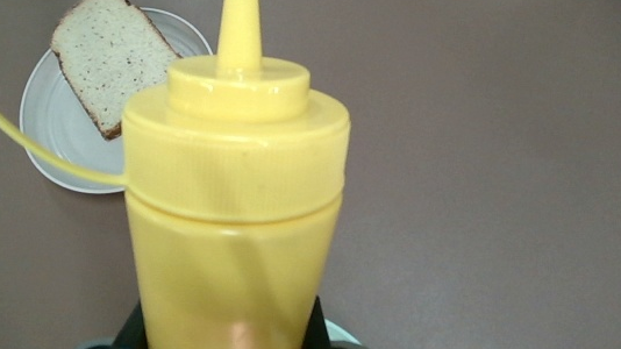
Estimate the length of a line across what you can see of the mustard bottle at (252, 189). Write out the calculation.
Actual size: about 5.2 cm
Opposite edges: (127, 189), (342, 189)
Apparent size = 342 - 127 = 215 px
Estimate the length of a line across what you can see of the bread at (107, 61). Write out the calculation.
Actual size: about 10.0 cm
Opposite edges: (73, 89), (153, 25)
Apparent size = sqrt((153 - 73)^2 + (89 - 25)^2) = 102 px
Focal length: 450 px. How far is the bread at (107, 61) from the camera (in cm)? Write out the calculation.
Distance = focal length * actual size / apparent size = 450 * 10.0 / 102 = 44.1 cm
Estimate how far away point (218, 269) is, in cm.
10.3
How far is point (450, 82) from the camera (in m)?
0.408
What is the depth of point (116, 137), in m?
0.434
